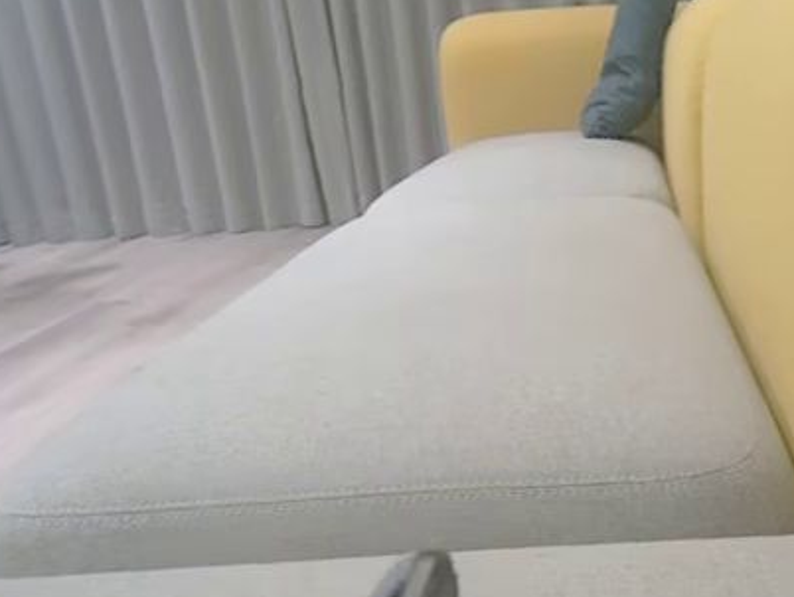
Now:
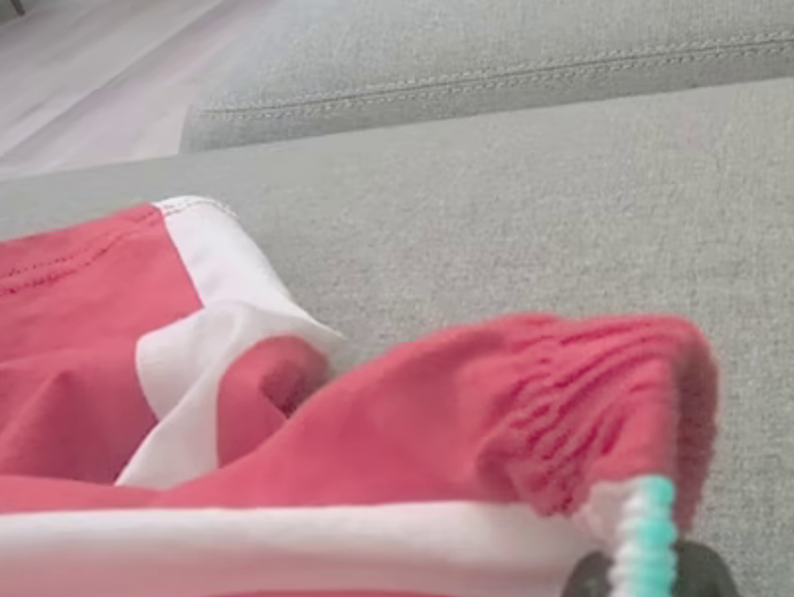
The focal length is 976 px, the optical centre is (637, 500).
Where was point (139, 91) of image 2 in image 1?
out of view
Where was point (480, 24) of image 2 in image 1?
[277, 454]
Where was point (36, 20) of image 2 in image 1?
out of view
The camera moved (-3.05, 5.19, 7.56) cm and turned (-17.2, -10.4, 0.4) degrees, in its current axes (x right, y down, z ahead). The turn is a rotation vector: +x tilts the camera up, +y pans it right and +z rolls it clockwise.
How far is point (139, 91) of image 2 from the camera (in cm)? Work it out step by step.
In image 1: out of view, so can't triangulate
Estimated depth ≈ 188.2 cm
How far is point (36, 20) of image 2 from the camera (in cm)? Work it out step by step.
In image 1: out of view, so can't triangulate
Estimated depth ≈ 260.0 cm
